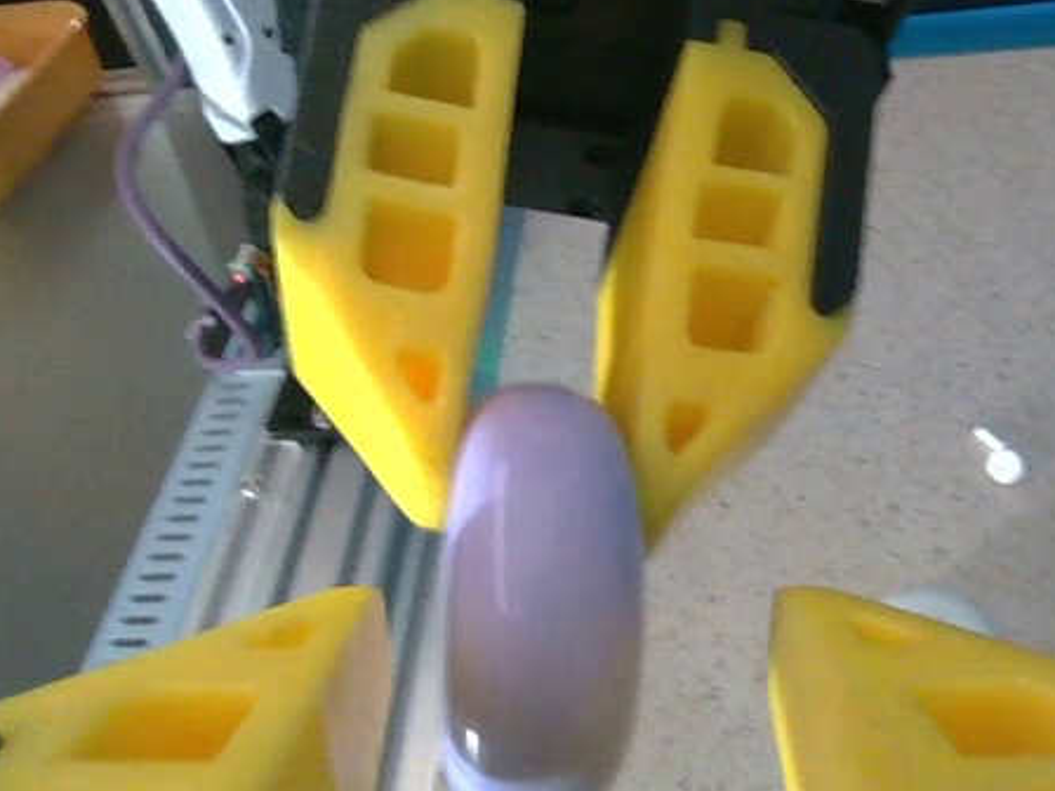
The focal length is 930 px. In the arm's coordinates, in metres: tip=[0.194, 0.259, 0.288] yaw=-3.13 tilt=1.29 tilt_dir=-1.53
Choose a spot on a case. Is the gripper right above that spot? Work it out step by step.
Case: at (542, 625)
Spot straight below the gripper: (577, 634)
Error right in the picture ≈ -0.002 m
Error up in the picture ≈ -0.004 m
Picture right, in the arm's axes = (cos(yaw), sin(yaw)) = (cos(-3.13), sin(-3.13)) = (-1.000, -0.012)
Picture up, in the arm's axes = (-sin(yaw), cos(yaw)) = (0.012, -1.000)
Move = error right × picture right + error up × picture up = -0.002 × (-1.000, -0.012) + (-0.004) × (0.012, -1.000) = (0.002, 0.004) m
Target = tip + move = (0.194, 0.259) + (0.002, 0.004) = (0.196, 0.263) m
Length of the move = √(0.002² + 0.004²) = 0.004 m
Lined up (within 0.02 m)? 0.004 < 0.02, so yes
